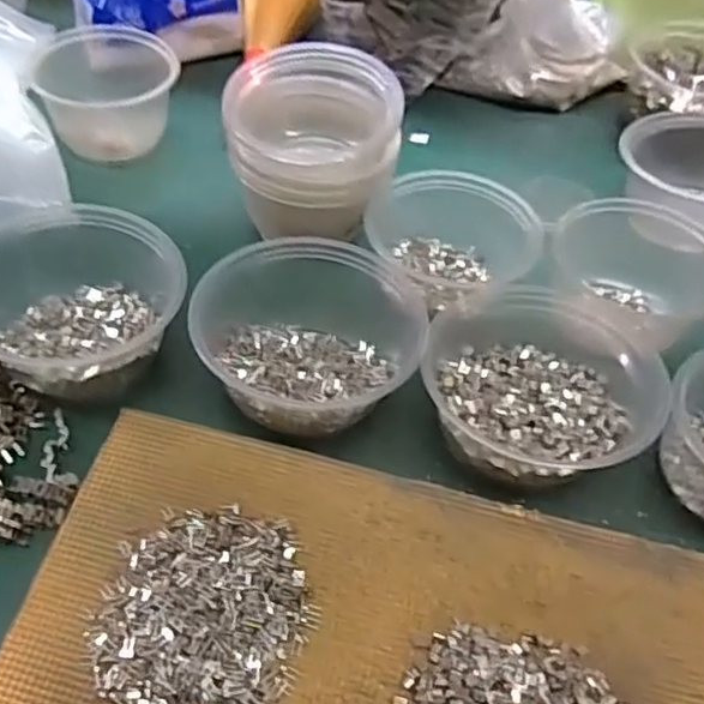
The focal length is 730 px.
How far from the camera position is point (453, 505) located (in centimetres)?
42.0

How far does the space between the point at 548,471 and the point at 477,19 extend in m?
0.456

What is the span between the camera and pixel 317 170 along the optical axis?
1.700ft

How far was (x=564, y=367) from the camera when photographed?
0.482 meters

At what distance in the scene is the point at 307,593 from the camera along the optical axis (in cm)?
36.7

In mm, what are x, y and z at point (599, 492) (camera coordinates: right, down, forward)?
(146, 86, 448)

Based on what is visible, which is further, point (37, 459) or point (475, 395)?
point (475, 395)

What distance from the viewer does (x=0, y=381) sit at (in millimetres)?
436

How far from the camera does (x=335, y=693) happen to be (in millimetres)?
335

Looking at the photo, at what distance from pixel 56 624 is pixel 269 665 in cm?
10.8

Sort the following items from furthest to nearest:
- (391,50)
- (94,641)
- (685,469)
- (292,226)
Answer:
(391,50) > (292,226) > (685,469) > (94,641)

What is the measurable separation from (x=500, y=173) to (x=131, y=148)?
11.96 inches

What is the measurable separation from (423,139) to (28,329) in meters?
0.381

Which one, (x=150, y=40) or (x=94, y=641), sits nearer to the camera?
(x=94, y=641)

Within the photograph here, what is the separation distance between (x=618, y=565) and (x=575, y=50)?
0.489 m

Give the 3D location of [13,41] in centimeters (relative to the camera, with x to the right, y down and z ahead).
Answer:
(-28.3, -25.3, 63.7)

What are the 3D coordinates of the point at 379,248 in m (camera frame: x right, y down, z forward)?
(0.016, -0.063, 0.501)

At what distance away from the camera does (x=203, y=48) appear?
2.328 ft

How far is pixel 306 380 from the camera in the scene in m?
0.449

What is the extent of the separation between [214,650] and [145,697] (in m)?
0.038

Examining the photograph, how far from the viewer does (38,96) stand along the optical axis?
0.583 m

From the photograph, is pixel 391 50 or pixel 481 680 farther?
pixel 391 50

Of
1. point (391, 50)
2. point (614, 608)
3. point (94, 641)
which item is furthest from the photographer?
point (391, 50)
